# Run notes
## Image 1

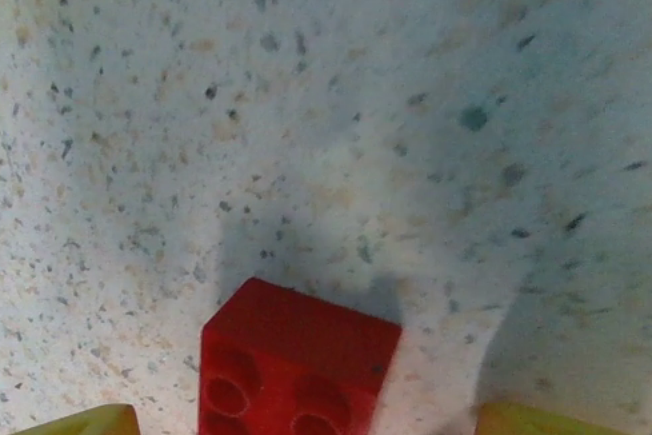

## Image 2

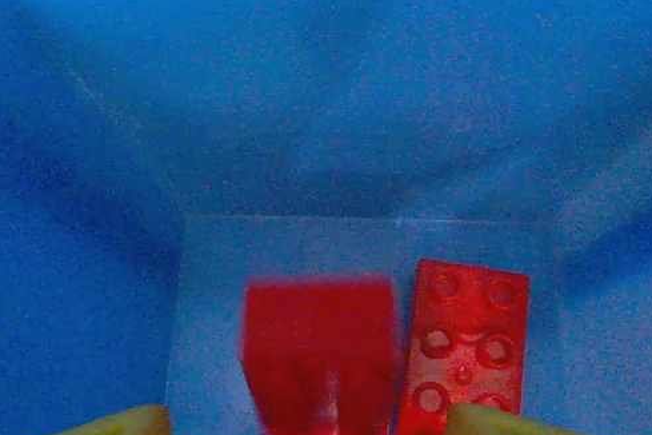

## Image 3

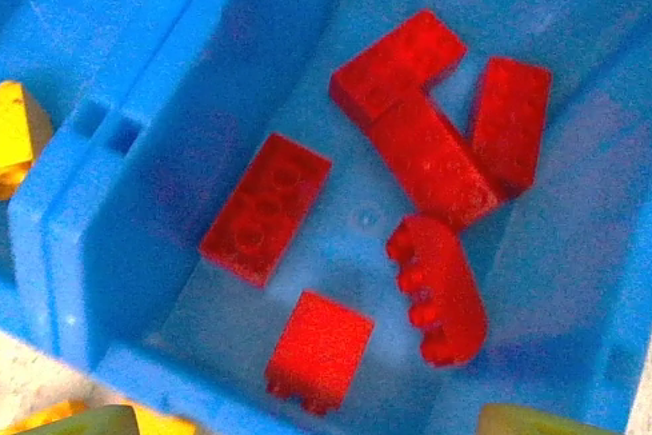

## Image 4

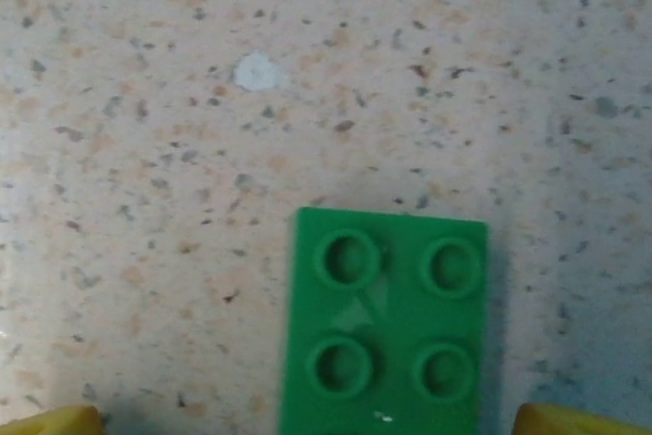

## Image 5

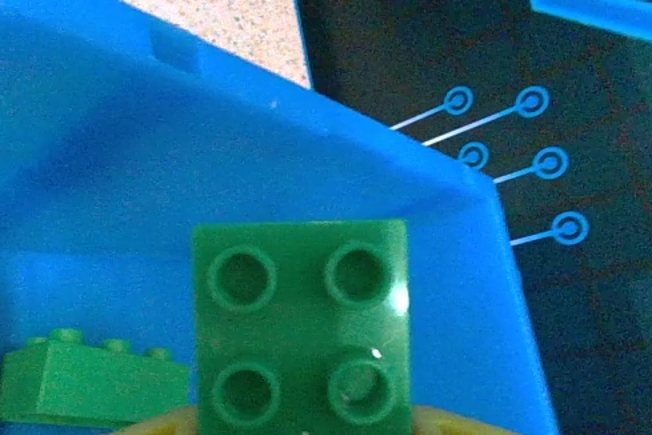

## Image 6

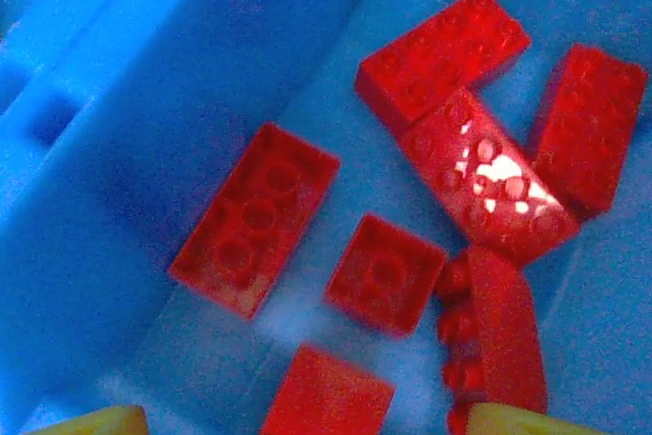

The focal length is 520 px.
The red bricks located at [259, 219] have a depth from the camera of 178mm.
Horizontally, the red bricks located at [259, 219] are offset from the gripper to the left.
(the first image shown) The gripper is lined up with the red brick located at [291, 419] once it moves 3mm to the left and 1mm up.
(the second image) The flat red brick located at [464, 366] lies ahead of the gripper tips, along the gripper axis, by 46mm.
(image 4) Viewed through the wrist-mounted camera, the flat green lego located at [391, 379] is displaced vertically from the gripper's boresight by 13mm up.
